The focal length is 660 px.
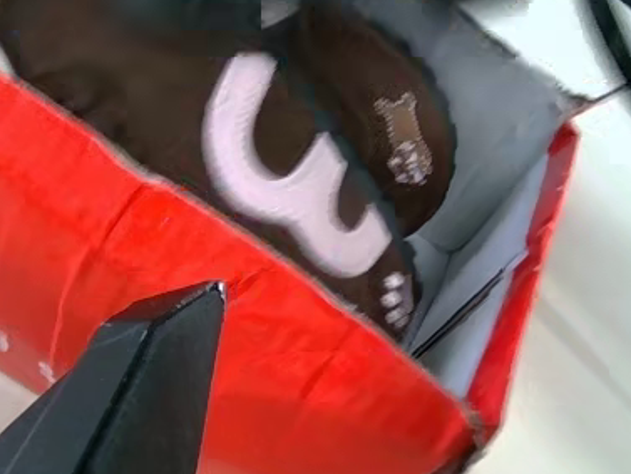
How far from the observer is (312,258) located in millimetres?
175

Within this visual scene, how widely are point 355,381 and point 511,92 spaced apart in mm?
166

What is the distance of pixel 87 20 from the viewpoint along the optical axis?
7.03 inches

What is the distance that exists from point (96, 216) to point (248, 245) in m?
0.03

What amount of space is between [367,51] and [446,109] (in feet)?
0.12

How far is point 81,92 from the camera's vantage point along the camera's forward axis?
0.564 feet

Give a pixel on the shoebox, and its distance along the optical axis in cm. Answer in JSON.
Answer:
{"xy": [111, 263], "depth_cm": 13.1}

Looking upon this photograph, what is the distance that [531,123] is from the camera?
25.3cm

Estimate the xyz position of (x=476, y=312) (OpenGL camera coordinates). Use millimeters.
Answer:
(49, -23, -197)

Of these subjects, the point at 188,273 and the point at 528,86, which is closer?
the point at 188,273

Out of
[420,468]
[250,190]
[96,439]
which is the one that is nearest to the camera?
[96,439]

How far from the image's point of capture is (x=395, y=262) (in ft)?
0.65

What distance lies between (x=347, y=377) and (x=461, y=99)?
0.16 m

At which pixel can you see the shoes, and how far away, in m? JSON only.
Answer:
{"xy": [305, 156], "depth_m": 0.188}

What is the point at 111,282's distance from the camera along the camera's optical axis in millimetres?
133

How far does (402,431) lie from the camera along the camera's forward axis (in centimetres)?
12.3

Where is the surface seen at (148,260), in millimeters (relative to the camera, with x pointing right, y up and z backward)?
(-31, -5, -129)

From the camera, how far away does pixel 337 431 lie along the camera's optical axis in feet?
0.43

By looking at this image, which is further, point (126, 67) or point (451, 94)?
point (451, 94)
